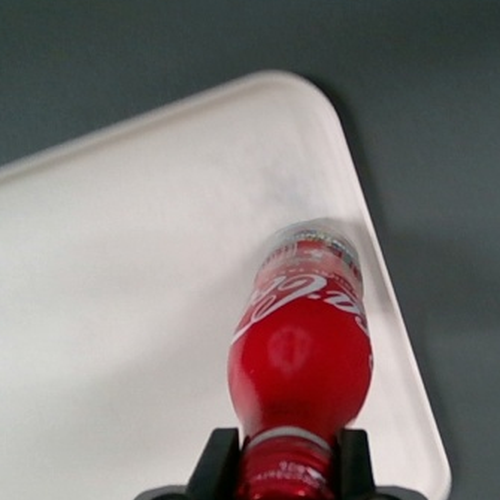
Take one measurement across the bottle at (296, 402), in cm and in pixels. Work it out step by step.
True size ≈ 4.3 cm
Endpoints: (232, 402), (364, 402)
Size in pixels = 364 − 232 = 132 px
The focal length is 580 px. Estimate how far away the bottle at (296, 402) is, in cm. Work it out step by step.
Depth = focal length × true size ÷ size in pixels = 580 × 4.3 ÷ 132 = 18.9 cm
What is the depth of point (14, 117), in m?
0.303
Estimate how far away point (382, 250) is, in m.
0.309
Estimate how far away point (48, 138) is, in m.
0.305
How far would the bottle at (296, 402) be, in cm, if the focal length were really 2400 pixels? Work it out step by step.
Depth = focal length × true size ÷ size in pixels = 2400 × 4.3 ÷ 132 = 78.2 cm
